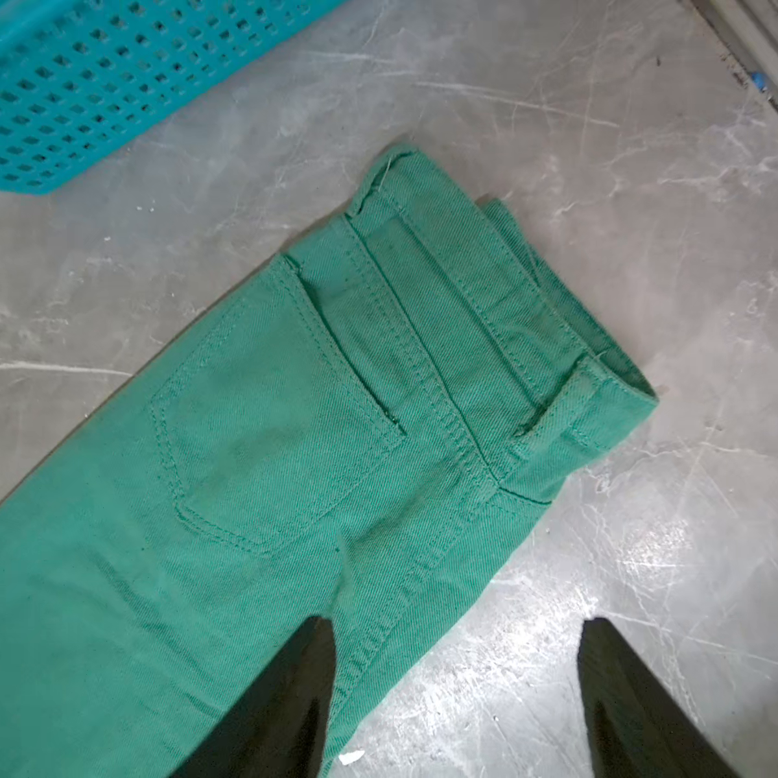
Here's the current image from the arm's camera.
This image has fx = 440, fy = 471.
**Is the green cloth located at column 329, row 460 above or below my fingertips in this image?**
In the image, the green cloth located at column 329, row 460 is above the fingertips.

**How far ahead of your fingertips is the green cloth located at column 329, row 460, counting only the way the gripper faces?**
Around 5.9 inches to go.

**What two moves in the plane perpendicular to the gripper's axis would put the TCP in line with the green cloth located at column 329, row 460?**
Move 2.7 inches left and 2.4 inches down.

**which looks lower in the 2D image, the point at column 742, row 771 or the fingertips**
In the 2D image, the point at column 742, row 771 appears lower than the fingertips.

